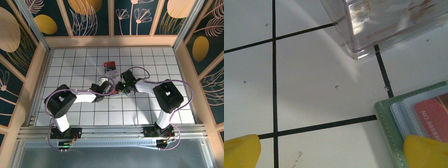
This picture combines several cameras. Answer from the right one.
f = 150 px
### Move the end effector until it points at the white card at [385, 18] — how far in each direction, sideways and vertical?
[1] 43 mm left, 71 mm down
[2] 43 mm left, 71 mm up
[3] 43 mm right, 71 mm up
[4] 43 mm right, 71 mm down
[3] 43 mm right, 71 mm up

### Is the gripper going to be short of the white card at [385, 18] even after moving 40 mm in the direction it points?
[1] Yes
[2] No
[1] Yes

